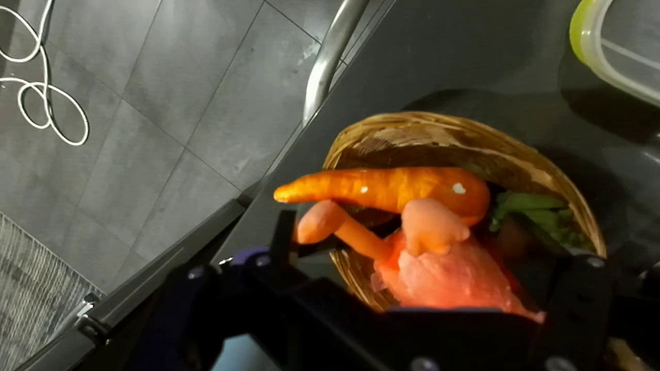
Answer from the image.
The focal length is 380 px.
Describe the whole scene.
A woven basket sits on a dark table, holding an orange carrot, a pink object with rounded ends, and something green. Part of a container with a lime green rim is at the upper right, and a white cable lies on the grey tiled floor to the left. The dark parts of a gripper cover the bottom of the view.

How far apart, point to point, are the wicker basket seen at (422, 121) and the spot seen at (454, 278)? I need it in inches. Round it.
They're about 4 inches apart.

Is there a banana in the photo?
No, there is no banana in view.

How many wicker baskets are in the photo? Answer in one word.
One

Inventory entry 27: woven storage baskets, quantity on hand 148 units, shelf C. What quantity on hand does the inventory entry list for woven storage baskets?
The entry lists 148 units on hand.

what is distance of the spot seen at (454, 278) to the camera
I need it in inches. Round it.
It's 9 inches away.

